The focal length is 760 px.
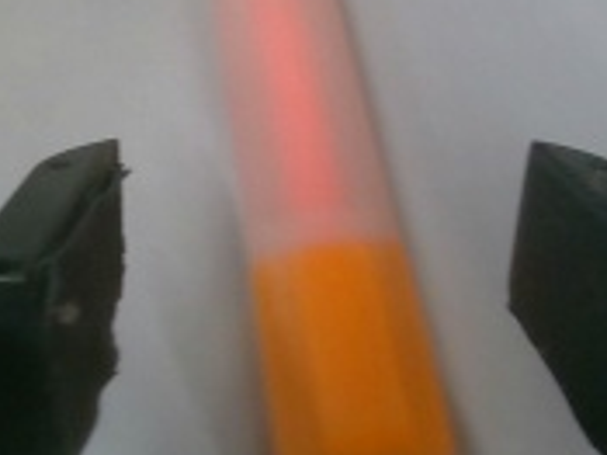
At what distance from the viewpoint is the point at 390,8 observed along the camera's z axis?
0.533ft

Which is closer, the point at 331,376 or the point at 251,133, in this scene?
the point at 331,376

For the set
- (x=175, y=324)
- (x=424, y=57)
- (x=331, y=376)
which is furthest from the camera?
(x=424, y=57)

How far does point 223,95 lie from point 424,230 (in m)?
0.049

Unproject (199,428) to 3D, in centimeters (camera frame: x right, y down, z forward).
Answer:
(-1.8, 3.3, 12.8)

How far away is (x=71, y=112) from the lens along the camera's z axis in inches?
5.97

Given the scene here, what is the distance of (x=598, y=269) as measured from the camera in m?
0.083

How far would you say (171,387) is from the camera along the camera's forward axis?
0.427 ft

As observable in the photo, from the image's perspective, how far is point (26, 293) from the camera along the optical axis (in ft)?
0.217

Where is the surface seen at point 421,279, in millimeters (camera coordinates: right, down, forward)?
(21, 9, 138)

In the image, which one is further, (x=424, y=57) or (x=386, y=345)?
(x=424, y=57)

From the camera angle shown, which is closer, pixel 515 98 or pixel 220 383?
pixel 220 383

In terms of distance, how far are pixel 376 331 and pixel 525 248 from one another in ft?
0.094

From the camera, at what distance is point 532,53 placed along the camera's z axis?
15.8 centimetres

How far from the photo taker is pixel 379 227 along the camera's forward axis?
0.127m

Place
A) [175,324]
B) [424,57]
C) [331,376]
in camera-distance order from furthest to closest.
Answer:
[424,57], [175,324], [331,376]

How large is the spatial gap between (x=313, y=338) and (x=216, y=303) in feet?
0.083

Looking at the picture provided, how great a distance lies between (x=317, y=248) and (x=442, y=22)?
6.6 centimetres

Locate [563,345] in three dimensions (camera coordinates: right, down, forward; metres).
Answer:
(0.030, 0.014, 0.092)

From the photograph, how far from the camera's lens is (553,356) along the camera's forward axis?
3.72 inches

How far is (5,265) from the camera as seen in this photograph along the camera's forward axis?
6.9 centimetres

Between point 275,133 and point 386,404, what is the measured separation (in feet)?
0.166
